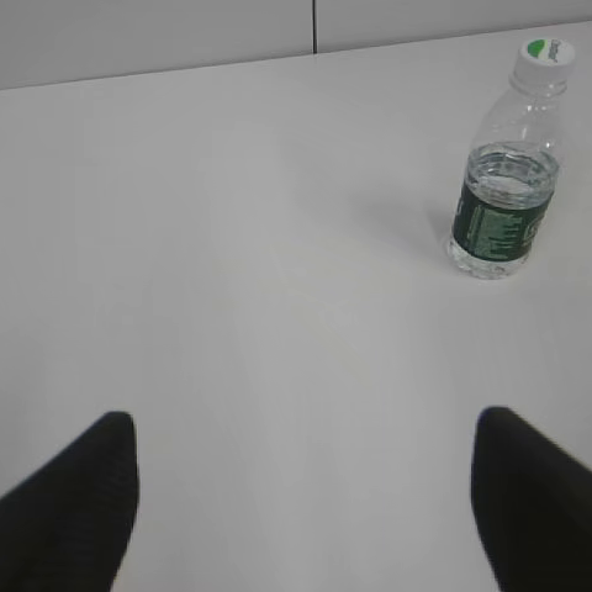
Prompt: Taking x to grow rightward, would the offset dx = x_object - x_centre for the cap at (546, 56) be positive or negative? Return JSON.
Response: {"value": "positive"}

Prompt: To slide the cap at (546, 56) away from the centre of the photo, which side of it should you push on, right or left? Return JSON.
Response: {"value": "left"}

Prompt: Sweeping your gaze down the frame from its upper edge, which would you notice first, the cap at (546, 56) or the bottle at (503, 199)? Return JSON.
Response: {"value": "the cap"}

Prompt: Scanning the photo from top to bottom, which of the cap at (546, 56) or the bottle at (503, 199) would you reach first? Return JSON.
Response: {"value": "the cap"}

